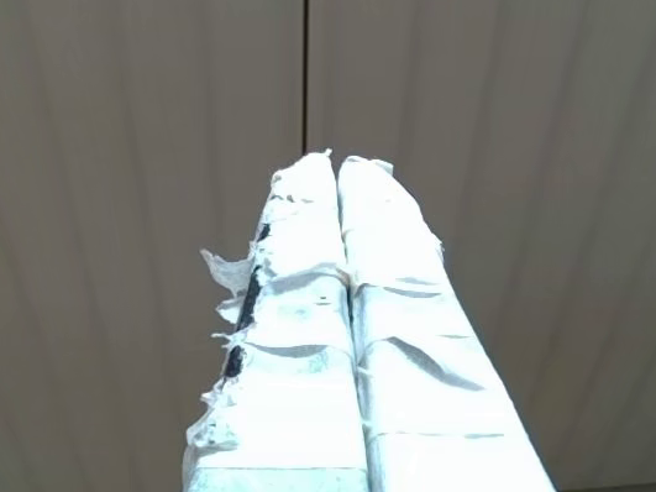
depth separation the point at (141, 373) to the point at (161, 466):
99 millimeters
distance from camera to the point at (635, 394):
719 millimeters
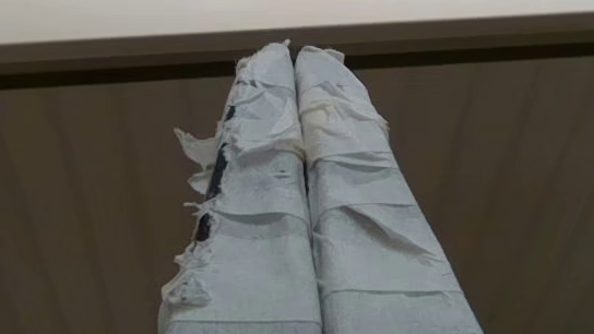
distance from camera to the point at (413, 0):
485 millimeters
